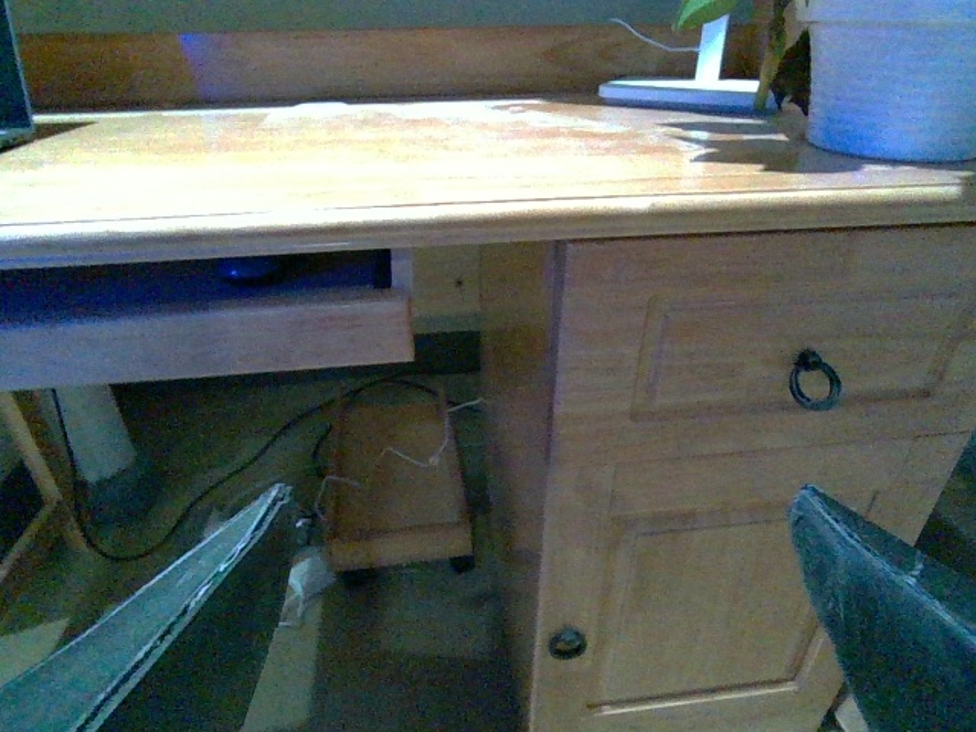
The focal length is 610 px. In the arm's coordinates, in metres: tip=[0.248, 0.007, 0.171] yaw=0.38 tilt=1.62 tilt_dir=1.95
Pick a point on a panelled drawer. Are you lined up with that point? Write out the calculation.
Panelled drawer: pixel (734, 349)
Where the gripper would land, going straight down: (534, 650)
Offset right in the image: about 0.172 m
Offset up in the image: about 0.333 m
Image right, in the arm's axes = (cos(yaw), sin(yaw)) = (cos(0.38), sin(0.38)) = (0.929, 0.371)
Image up, in the arm's axes = (-sin(yaw), cos(yaw)) = (-0.371, 0.929)
Move = offset right * image right + offset up * image up = 0.172 * (0.929, 0.371) + 0.333 * (-0.371, 0.929) = (0.036, 0.373) m
Target = tip + move = (0.248, 0.007) + (0.036, 0.373) = (0.284, 0.380) m
Length of the move = sqrt(0.036^2 + 0.373^2) = 0.375 m
Lined up (within 0.02 m)? 0.375 >= 0.02, so no
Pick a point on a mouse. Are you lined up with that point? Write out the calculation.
Mouse: pixel (252, 273)
Where the gripper would land, going straight down: (534, 650)
Offset right in the image: about -0.163 m
Offset up in the image: about 0.299 m
Image right, in the arm's axes = (cos(yaw), sin(yaw)) = (cos(0.38), sin(0.38)) = (0.929, 0.371)
Image up, in the arm's axes = (-sin(yaw), cos(yaw)) = (-0.371, 0.929)
Move = offset right * image right + offset up * image up = -0.163 * (0.929, 0.371) + 0.299 * (-0.371, 0.929) = (-0.262, 0.217) m
Target = tip + move = (0.248, 0.007) + (-0.262, 0.217) = (-0.014, 0.224) m
Length of the move = sqrt((-0.262)^2 + 0.217^2) = 0.340 m
Lined up (within 0.02 m)? 0.340 >= 0.02, so no
